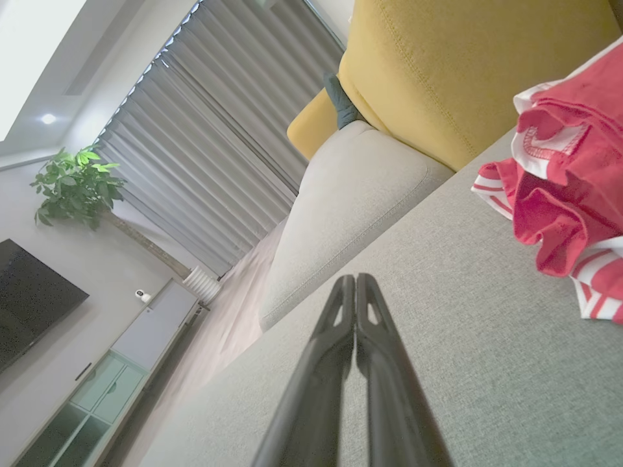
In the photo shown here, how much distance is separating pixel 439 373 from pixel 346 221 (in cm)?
51.5

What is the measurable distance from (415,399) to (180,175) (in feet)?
13.972

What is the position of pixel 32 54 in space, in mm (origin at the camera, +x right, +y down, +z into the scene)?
(-2044, -1313, 2604)

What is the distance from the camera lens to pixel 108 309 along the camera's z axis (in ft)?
9.617

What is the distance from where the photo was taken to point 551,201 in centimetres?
18.2

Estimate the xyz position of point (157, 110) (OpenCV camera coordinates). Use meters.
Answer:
(-1.636, -1.312, 3.742)

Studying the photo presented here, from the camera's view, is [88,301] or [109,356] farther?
[88,301]

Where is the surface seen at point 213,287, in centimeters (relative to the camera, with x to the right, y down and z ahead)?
(-107.2, 59.7, 365.1)

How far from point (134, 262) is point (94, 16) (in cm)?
216.7

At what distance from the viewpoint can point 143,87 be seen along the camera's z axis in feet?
12.041

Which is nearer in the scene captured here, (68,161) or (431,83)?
(431,83)

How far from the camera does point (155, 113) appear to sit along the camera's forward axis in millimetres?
3753

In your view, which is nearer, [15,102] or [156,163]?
[15,102]

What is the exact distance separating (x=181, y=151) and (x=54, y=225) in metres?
1.416

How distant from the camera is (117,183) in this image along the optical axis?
3.389 metres

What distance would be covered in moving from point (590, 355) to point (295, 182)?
3.844 meters

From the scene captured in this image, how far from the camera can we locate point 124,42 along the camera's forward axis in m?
3.391

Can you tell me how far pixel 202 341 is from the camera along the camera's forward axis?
103.35 inches

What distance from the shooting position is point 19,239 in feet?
9.180

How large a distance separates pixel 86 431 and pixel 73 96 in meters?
3.041

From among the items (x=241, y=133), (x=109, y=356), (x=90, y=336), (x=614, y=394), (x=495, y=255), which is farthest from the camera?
(x=241, y=133)

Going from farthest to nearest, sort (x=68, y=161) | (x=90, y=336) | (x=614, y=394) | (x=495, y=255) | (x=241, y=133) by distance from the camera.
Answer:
(x=241, y=133)
(x=68, y=161)
(x=90, y=336)
(x=495, y=255)
(x=614, y=394)

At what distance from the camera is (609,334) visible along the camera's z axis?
5.38 inches
